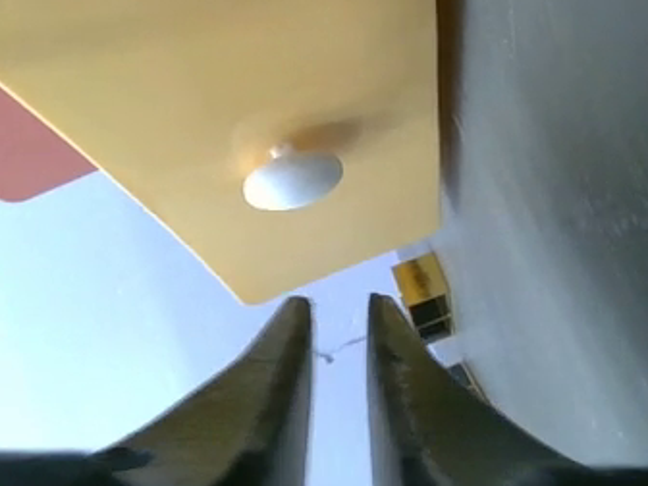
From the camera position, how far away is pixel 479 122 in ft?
0.508

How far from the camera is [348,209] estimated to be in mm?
210

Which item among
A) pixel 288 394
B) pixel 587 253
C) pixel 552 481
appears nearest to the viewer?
pixel 552 481

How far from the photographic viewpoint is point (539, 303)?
0.556 ft

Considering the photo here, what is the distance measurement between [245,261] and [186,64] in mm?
102

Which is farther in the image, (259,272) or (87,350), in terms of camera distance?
(87,350)

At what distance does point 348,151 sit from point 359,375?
0.692 m

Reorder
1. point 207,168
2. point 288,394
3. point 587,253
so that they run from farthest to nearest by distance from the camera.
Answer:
point 207,168, point 587,253, point 288,394

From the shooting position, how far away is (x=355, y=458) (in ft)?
2.771

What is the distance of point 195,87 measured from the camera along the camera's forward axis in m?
0.127

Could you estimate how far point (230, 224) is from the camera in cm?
19.1

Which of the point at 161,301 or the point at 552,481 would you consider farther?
the point at 161,301

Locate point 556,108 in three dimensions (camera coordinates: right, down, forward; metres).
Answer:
(0.033, -0.019, 0.105)

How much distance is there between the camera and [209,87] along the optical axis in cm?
12.9

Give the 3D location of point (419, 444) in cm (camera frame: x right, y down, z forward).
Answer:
(1.0, 2.0, 7.8)

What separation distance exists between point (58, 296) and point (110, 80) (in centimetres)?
81.3

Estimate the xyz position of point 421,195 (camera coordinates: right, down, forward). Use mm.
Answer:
(29, -14, 224)

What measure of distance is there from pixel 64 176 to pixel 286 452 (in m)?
0.211

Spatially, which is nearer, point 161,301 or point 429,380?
point 429,380

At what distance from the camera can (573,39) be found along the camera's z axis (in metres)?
0.088

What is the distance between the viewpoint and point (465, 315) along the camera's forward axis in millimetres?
325

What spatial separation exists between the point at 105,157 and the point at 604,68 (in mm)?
91

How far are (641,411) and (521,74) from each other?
0.057 metres
